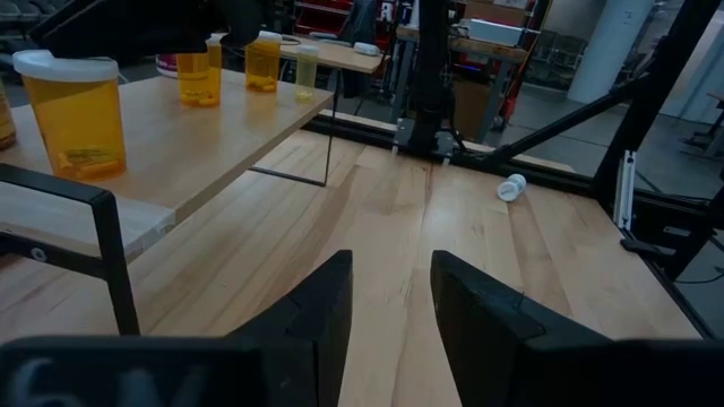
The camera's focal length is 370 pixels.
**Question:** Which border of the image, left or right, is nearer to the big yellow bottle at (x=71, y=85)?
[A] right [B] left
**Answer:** [B]

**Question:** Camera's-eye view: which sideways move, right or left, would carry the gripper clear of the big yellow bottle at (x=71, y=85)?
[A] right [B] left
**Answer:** [A]

